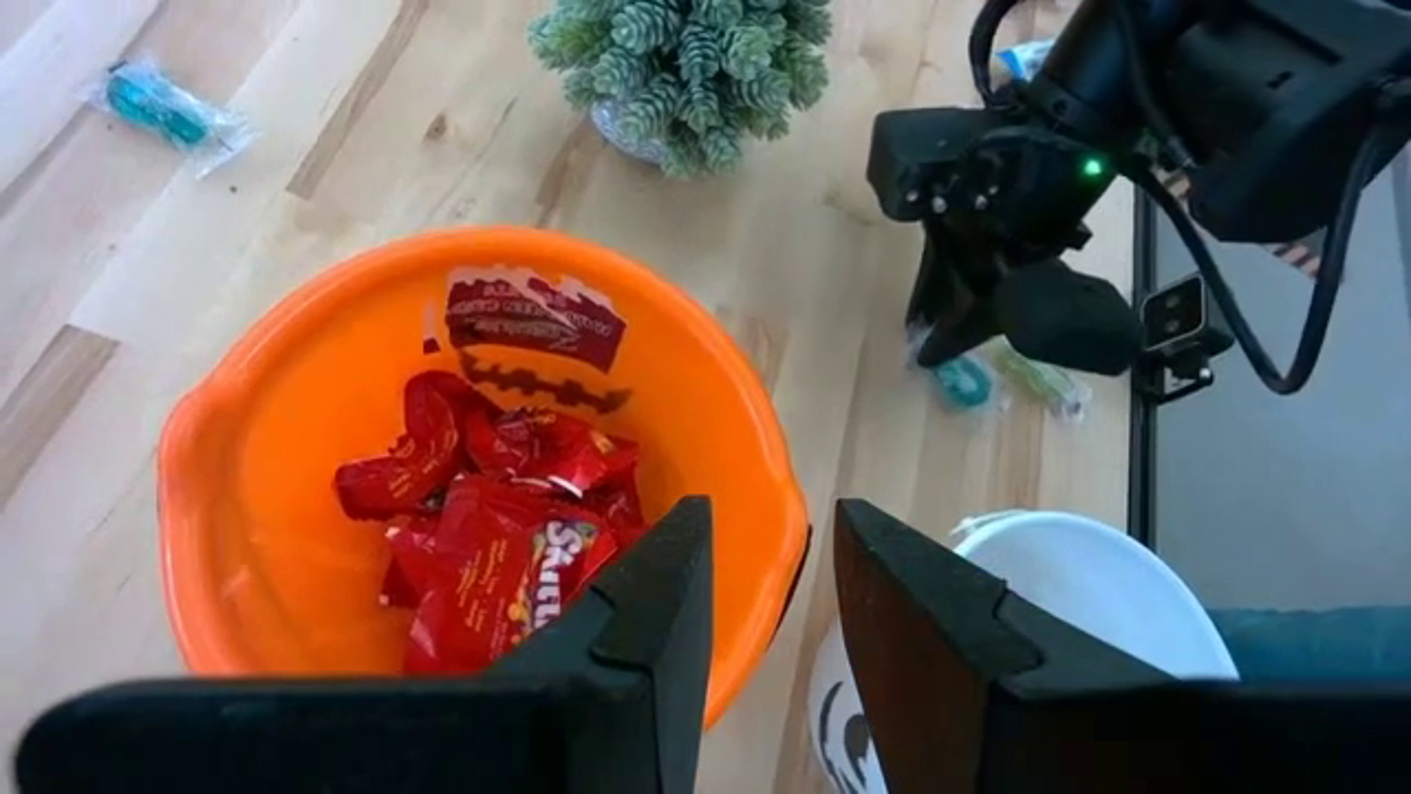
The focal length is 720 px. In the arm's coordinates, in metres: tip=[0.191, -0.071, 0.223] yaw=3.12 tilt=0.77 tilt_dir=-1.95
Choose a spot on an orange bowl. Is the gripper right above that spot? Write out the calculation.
Orange bowl: pixel (272, 565)
Where the gripper would land: (568, 625)
Gap right in the image: about -0.099 m
Gap up in the image: about 0.009 m
Image right, in the arm's axes = (cos(yaw), sin(yaw)) = (cos(3.12), sin(3.12)) = (-1.000, 0.022)
Image up, in the arm's axes = (-sin(yaw), cos(yaw)) = (-0.022, -1.000)
Move = gap right * image right + gap up * image up = -0.099 * (-1.000, 0.022) + 0.009 * (-0.022, -1.000) = (0.099, -0.011) m
Goal = tip + move = (0.191, -0.071) + (0.099, -0.011) = (0.290, -0.082) m
Length of the move = sqrt(0.099^2 + (-0.011)^2) = 0.100 m
Lined up (within 0.02 m)? 0.100 >= 0.02, so no
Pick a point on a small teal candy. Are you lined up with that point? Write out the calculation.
Small teal candy: pixel (962, 378)
Where the gripper would land: (568, 625)
Gap right in the image: about 0.214 m
Gap up in the image: about 0.140 m
Image right, in the arm's axes = (cos(yaw), sin(yaw)) = (cos(3.12), sin(3.12)) = (-1.000, 0.022)
Image up, in the arm's axes = (-sin(yaw), cos(yaw)) = (-0.022, -1.000)
Move = gap right * image right + gap up * image up = 0.214 * (-1.000, 0.022) + 0.140 * (-0.022, -1.000) = (-0.217, -0.135) m
Goal = tip + move = (0.191, -0.071) + (-0.217, -0.135) = (-0.026, -0.206) m
Length of the move = sqrt((-0.217)^2 + (-0.135)^2) = 0.256 m
Lined up (within 0.02 m)? 0.256 >= 0.02, so no
